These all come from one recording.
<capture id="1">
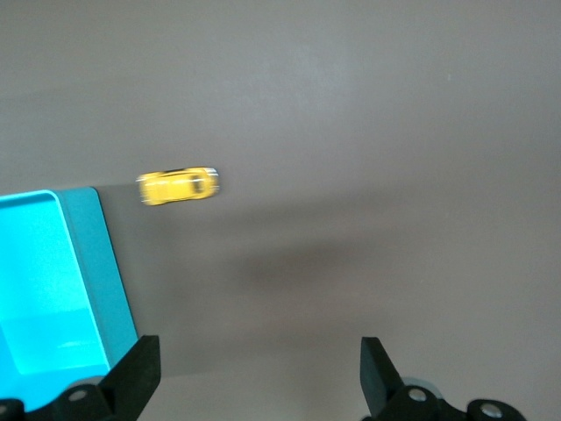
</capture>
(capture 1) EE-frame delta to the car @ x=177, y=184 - 14 centimetres to the left, 8 centimetres up and 33 centimetres forward.
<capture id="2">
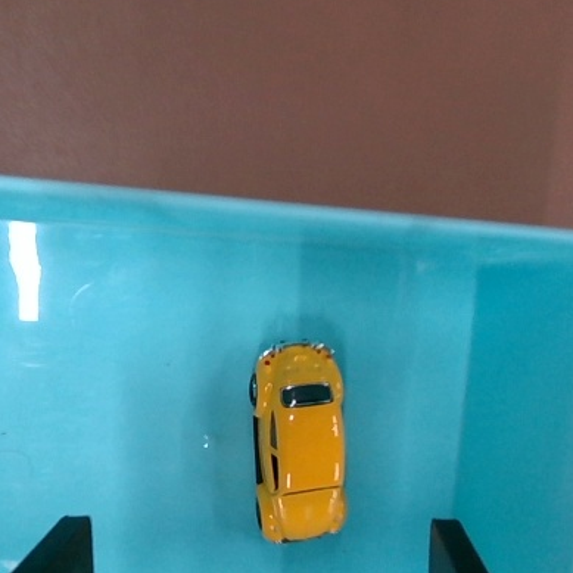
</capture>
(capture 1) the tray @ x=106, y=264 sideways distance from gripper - 25 centimetres to the left.
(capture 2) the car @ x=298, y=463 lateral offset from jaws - 1 centimetre to the right.
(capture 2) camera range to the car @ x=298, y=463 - 27 centimetres.
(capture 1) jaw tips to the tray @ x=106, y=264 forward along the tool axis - 34 centimetres.
